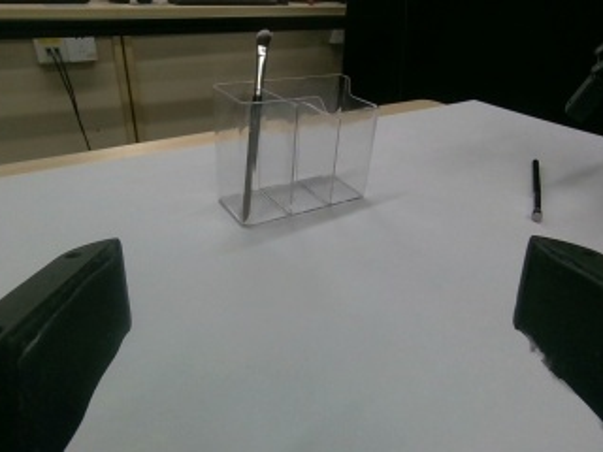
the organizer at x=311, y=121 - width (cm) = 13.1
